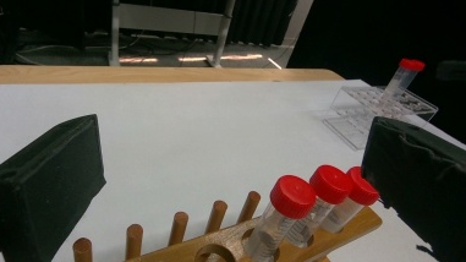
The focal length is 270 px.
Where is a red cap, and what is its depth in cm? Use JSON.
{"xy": [291, 195], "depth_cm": 13.1}
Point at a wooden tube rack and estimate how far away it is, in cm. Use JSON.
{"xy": [218, 246], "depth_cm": 15.2}
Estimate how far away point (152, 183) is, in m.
0.283
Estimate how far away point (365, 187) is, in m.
0.149
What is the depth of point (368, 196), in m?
0.148
